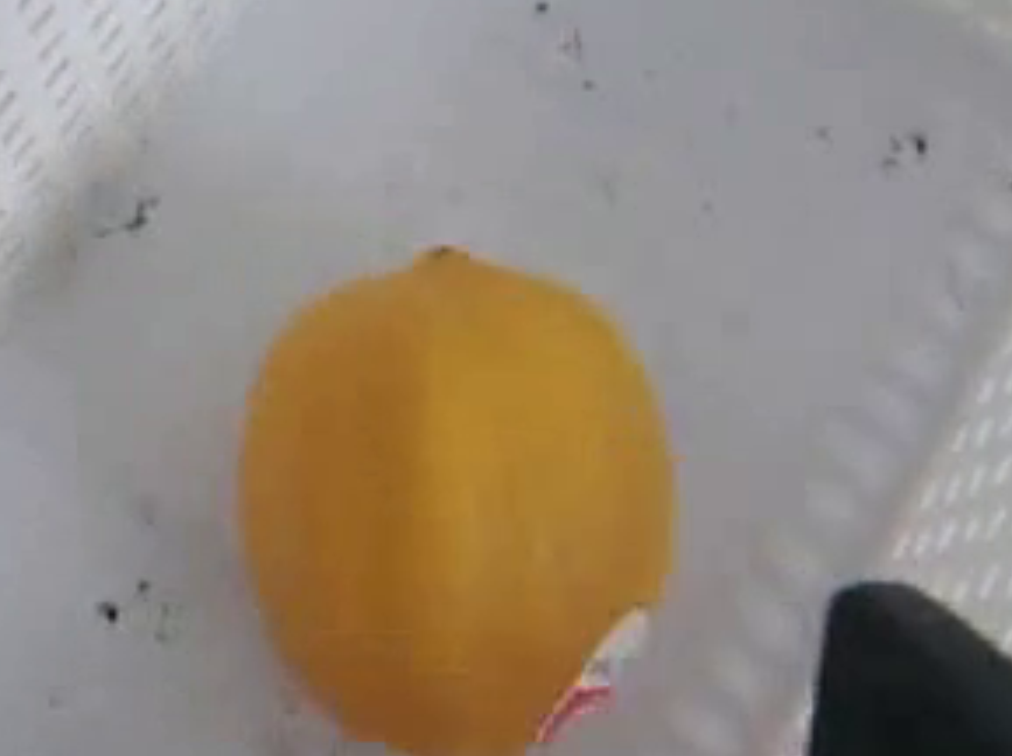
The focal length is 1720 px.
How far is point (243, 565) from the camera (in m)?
0.251
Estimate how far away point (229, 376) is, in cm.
25.9
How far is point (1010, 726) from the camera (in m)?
0.095
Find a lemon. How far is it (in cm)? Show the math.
Position in the image: (453, 449)
Edges: (294, 668), (601, 313)
Size in the image = √((601 − 294)² + (668 − 313)²) = 469 px
Physical size ≈ 6.1 cm
Depth = focal length × physical size ÷ size in the image = 1720 × 6.1 ÷ 469 = 22.4 cm
